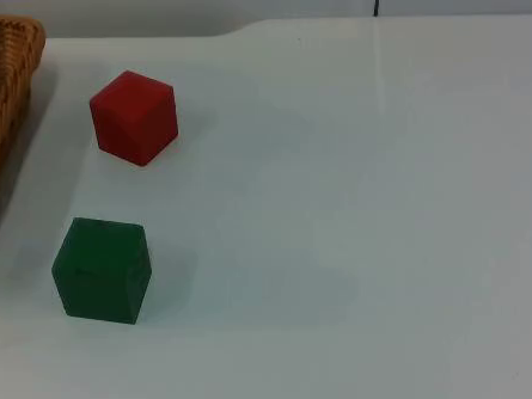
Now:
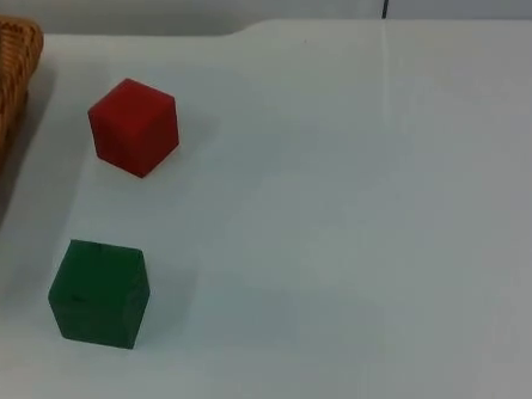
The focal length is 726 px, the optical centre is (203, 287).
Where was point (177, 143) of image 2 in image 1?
[176, 134]
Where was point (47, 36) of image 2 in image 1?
[49, 38]
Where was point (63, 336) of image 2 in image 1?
[67, 313]
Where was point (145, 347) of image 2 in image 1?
[147, 323]
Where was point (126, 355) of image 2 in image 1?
[128, 330]
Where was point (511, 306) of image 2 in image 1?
[507, 276]
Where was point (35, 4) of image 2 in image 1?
[37, 10]
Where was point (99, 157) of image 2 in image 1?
[101, 148]
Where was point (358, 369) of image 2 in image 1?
[357, 338]
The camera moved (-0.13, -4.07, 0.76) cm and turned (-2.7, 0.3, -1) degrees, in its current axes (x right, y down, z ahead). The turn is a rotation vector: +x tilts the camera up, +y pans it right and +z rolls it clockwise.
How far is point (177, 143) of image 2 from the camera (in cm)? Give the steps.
Same point in image 1: (176, 134)
Lens distortion: small
With the camera's turn undone = (176, 134) rotated by (2.7, -0.3, 1) degrees = (175, 97)
Parallax in y = 97 - 143 = -46 px
Pixels from centre = 97 - 287 = -190 px
Depth = (focal length · move down - pixels from centre · move ahead) / parallax = (726 · (-4.07) - (-190) · 0.76) / (-46) = (-2954.82 - (-144.4)) / (-46) = -2810.42 / (-46) = 61.1 cm
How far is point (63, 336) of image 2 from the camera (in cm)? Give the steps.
Same point in image 1: (67, 313)
Lens distortion: small
With the camera's turn undone = (67, 313) rotated by (2.7, -0.3, 1) degrees = (63, 276)
Parallax in y = 276 - 336 = -60 px
Pixels from centre = 276 - 287 = -11 px
Depth = (focal length · move down - pixels from centre · move ahead) / parallax = (726 · (-4.07) - (-11) · 0.76) / (-60) = (-2954.82 - (-8.36)) / (-60) = -2946.46 / (-60) = 49.1 cm
